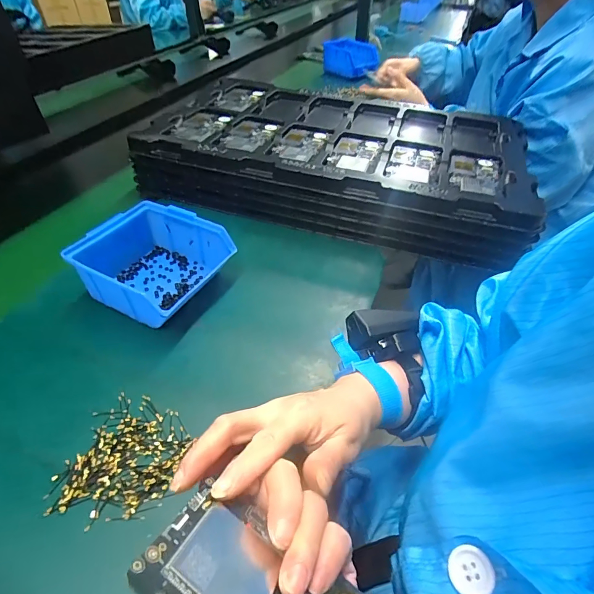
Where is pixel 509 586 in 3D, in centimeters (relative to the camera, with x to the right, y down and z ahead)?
(8.8, 12.0, 15.2)

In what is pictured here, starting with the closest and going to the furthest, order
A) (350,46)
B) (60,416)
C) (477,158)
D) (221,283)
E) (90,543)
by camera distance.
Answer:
1. (90,543)
2. (60,416)
3. (221,283)
4. (477,158)
5. (350,46)

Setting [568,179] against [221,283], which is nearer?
[221,283]

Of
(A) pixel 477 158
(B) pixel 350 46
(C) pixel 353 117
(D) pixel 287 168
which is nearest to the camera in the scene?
(D) pixel 287 168

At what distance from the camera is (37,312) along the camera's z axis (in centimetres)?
40.0

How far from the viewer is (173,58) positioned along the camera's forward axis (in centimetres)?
123.8

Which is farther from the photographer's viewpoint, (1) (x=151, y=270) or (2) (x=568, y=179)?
(2) (x=568, y=179)

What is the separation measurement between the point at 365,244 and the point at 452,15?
7.399 ft

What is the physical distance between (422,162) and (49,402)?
534 mm

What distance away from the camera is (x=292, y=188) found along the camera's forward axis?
1.590 ft

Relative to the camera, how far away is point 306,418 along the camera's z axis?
0.22 meters

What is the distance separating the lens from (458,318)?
0.30 m

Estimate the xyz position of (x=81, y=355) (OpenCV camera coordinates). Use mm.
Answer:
(-214, 58, 363)

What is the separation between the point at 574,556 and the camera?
0.15m

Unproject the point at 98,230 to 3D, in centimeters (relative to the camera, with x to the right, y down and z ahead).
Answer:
(-21.2, -7.1, 39.1)

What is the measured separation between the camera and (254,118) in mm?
611

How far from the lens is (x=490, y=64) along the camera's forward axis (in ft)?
2.56

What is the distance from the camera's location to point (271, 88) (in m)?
0.69

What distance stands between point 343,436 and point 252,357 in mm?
162

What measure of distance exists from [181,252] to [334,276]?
193mm

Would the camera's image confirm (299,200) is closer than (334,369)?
No

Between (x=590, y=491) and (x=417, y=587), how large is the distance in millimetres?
90

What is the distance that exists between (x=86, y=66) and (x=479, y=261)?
1198mm
